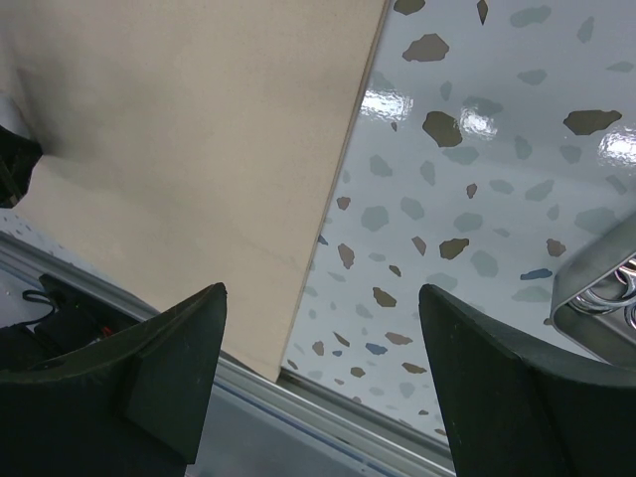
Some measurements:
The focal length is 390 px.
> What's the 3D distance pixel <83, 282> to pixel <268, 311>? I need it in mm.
329 millimeters
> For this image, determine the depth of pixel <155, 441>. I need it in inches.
3.4 inches
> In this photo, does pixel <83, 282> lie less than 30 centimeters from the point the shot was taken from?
No
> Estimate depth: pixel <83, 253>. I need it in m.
0.470 meters
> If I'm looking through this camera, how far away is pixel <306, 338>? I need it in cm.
35.0 centimeters
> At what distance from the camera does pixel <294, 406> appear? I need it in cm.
42.8 centimeters
